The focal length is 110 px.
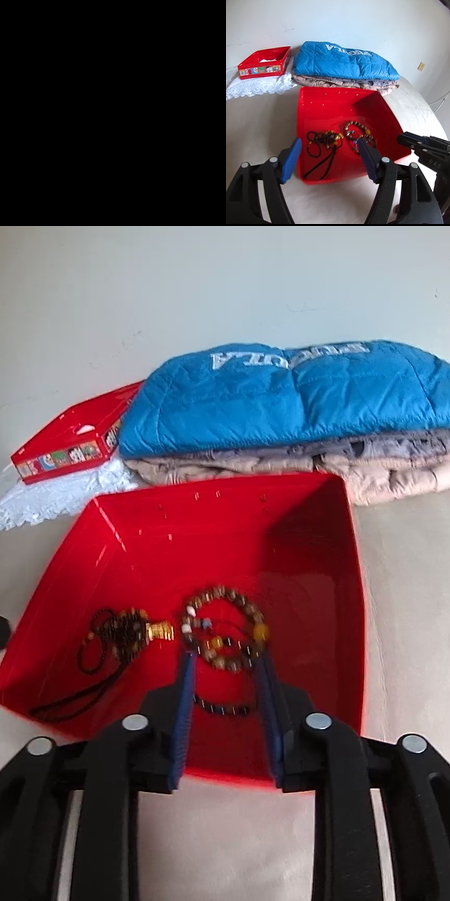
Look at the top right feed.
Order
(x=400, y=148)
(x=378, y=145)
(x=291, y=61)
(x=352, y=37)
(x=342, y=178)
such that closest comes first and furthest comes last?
(x=342, y=178), (x=400, y=148), (x=378, y=145), (x=291, y=61), (x=352, y=37)

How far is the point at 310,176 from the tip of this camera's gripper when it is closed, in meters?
0.120

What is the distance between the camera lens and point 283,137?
0.748ft

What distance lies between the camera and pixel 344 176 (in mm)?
202

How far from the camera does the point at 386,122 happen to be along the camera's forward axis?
299 millimetres

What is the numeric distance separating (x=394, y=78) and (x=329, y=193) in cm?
50.6

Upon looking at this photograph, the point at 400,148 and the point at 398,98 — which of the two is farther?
the point at 398,98

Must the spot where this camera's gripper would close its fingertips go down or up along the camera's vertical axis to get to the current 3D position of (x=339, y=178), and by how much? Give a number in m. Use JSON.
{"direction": "down", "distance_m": 0.068}

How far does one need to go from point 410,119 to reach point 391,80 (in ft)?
0.689

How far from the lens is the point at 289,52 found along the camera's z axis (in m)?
0.458

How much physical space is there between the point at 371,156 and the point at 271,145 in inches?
8.97

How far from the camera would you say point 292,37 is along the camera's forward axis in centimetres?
44.5

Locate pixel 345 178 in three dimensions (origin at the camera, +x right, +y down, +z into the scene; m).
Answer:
(0.014, 0.105, 0.145)

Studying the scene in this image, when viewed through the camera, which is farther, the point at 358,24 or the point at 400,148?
the point at 358,24

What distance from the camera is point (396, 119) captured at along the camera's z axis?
0.261 metres

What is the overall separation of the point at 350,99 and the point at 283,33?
52.5 cm

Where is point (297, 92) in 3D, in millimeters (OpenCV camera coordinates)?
(-143, -72, 351)

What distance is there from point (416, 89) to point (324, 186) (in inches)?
34.91

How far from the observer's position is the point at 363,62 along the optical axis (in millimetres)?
392

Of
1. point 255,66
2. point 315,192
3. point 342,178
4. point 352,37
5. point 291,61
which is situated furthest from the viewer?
point 352,37

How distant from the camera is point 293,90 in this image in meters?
0.351

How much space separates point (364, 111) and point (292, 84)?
0.279m

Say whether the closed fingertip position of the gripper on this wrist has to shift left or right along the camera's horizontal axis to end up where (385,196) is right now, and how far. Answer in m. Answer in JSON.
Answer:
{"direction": "right", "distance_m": 0.038}

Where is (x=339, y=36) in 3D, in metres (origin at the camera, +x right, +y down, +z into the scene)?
(0.015, -0.438, 0.504)

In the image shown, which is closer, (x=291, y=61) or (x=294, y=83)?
(x=294, y=83)

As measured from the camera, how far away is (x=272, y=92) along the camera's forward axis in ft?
1.036

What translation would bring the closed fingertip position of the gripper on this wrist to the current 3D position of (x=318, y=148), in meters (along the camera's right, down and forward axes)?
(-0.034, 0.049, 0.104)
